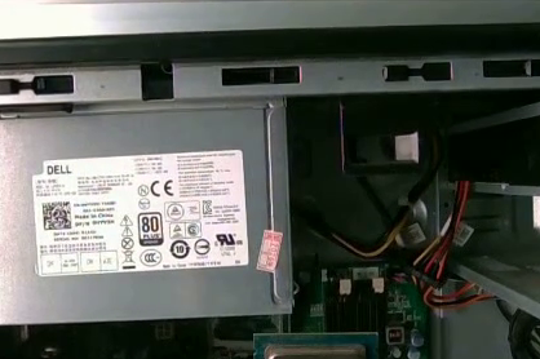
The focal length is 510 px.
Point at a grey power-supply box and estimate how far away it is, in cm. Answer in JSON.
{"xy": [122, 216], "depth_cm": 18.7}
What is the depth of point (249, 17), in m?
0.176
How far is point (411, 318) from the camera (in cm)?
33.5
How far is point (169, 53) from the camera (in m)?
0.173
